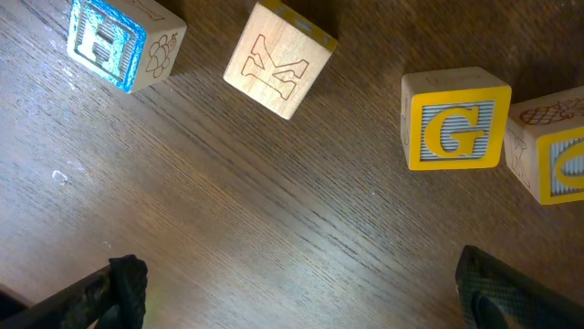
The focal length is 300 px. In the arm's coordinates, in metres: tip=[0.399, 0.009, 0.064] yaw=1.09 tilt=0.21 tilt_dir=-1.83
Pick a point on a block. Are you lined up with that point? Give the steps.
Block: at (285, 48)
Going straight down, the gripper lands at: (318, 166)
Error right in the image ≈ -0.011 m
Error up in the image ≈ 0.062 m
Image right, in the arm's axes = (cos(yaw), sin(yaw)) = (cos(1.09), sin(1.09)) = (0.462, 0.887)
Image up, in the arm's axes = (-sin(yaw), cos(yaw)) = (-0.887, 0.462)
Move = error right × image right + error up × image up = -0.011 × (0.462, 0.887) + 0.062 × (-0.887, 0.462) = (-0.060, 0.019) m
Target = tip + move = (0.399, 0.009) + (-0.060, 0.019) = (0.339, 0.028) m
Distance to move = √((-0.060)² + 0.019²) = 0.063 m
Lined up (within 0.02 m)? 0.063 ≥ 0.02, so no
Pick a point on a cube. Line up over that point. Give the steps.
Cube: at (454, 100)
Going straight down, the gripper lands at: (318, 166)
Error right in the image ≈ 0.048 m
Error up in the image ≈ 0.048 m
Image right, in the arm's axes = (cos(yaw), sin(yaw)) = (cos(1.09), sin(1.09)) = (0.462, 0.887)
Image up, in the arm's axes = (-sin(yaw), cos(yaw)) = (-0.887, 0.462)
Move = error right × image right + error up × image up = 0.048 × (0.462, 0.887) + 0.048 × (-0.887, 0.462) = (-0.020, 0.065) m
Target = tip + move = (0.399, 0.009) + (-0.020, 0.065) = (0.379, 0.074) m
Distance to move = √((-0.020)² + 0.065²) = 0.068 m
Lined up already (within 0.02 m)? 0.068 ≥ 0.02, so no
